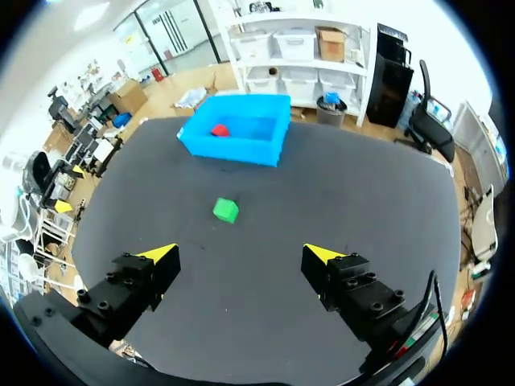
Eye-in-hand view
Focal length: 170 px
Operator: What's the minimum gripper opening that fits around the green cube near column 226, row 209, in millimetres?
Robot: 42 millimetres
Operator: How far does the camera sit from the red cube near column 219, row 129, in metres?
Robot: 0.387 metres
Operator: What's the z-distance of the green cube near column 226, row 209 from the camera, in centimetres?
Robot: 28.1 centimetres
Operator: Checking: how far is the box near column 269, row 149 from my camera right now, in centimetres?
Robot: 29.4 centimetres
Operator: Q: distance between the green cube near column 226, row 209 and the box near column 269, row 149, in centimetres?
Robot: 12.8 centimetres
